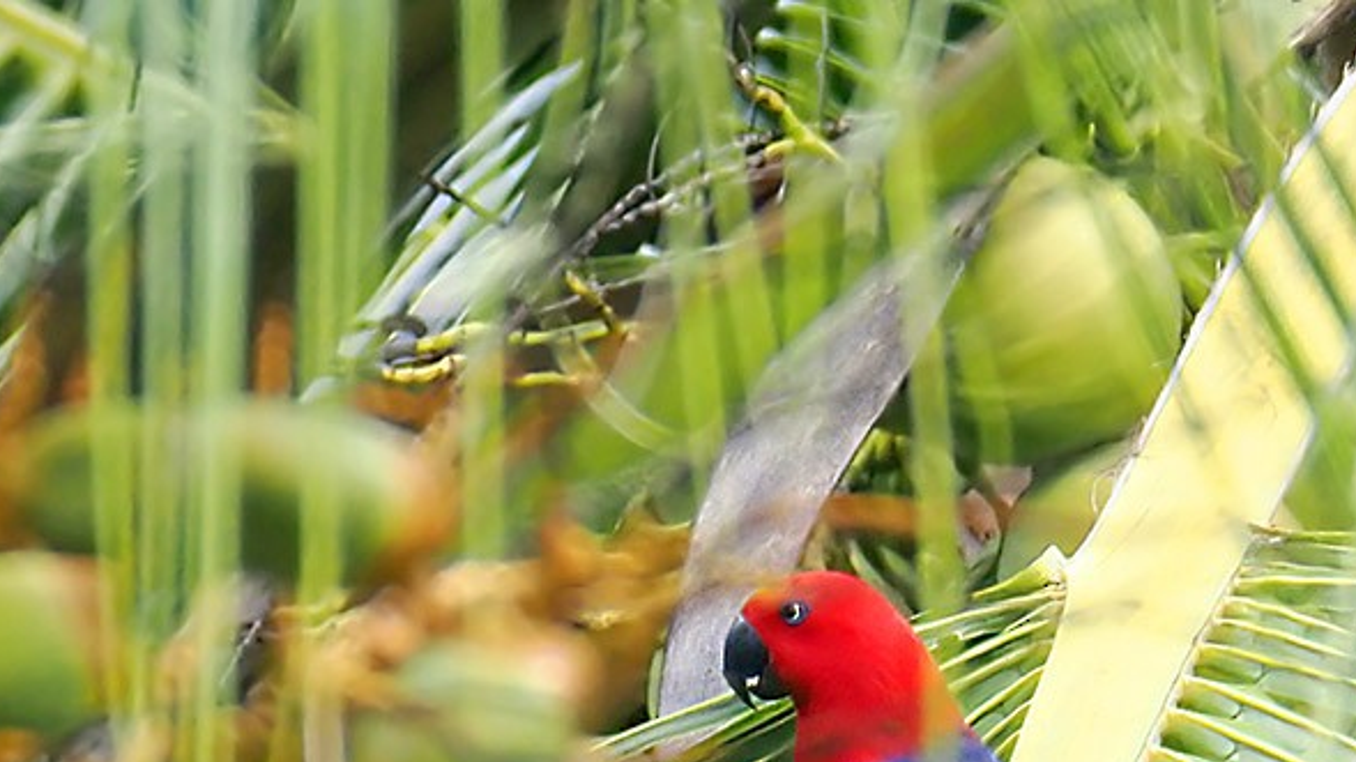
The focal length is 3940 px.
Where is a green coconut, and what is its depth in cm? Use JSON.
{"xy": [265, 482], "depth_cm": 166.9}
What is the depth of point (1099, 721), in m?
2.096
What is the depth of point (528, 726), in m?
1.705
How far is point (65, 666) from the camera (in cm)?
165.7
